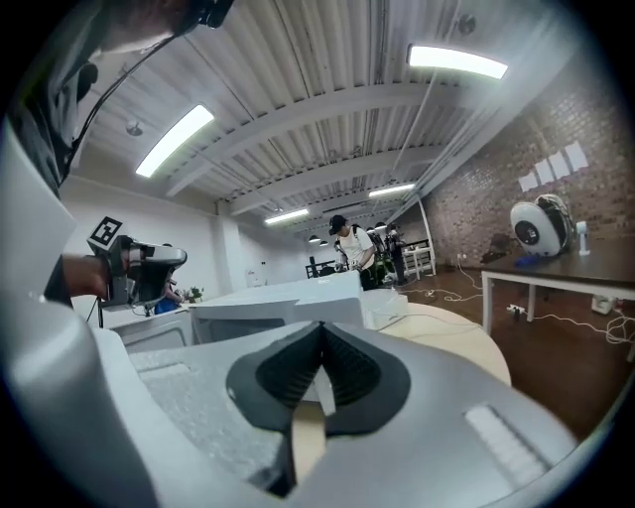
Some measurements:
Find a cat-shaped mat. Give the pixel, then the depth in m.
There isn't a cat-shaped mat in this view.
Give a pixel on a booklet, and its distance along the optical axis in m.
I can't tell, because I don't see any booklet.
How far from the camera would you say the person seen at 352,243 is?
The person seen at 352,243 sits about 1.75 m away.
